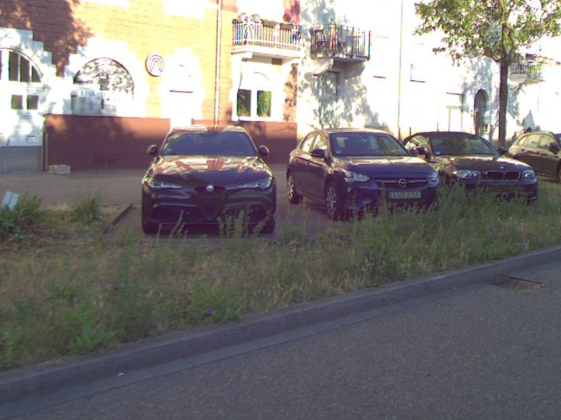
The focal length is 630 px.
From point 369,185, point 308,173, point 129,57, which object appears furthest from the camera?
point 129,57

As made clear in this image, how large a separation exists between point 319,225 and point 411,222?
4.35 ft

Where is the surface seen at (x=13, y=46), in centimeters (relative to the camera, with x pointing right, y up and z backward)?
(-708, 414, -1609)

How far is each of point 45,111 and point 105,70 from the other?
7.35ft

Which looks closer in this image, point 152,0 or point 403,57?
point 152,0

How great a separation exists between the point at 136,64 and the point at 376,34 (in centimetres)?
1168

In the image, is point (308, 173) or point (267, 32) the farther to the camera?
point (267, 32)

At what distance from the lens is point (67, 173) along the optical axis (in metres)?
16.5

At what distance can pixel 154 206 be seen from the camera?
8.03 metres

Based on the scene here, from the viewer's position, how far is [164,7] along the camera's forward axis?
1885 centimetres

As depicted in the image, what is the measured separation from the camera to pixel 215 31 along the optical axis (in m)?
20.2

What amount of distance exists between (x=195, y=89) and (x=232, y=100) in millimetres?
1454

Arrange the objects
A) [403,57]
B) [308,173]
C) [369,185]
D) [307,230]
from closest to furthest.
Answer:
[307,230], [369,185], [308,173], [403,57]

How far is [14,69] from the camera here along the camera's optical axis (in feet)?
61.2

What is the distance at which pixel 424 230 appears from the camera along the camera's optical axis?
8.34 meters

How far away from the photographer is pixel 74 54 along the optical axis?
17128mm

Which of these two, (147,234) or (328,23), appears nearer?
(147,234)

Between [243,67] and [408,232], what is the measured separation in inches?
565

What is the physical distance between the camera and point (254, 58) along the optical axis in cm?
2142

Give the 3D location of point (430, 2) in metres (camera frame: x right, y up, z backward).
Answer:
(4.06, 5.41, -16.90)

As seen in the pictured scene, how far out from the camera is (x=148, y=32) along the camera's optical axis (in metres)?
18.6

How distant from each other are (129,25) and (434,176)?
1180 centimetres

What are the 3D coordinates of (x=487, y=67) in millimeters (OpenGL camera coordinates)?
(10402, 6921, -31821)
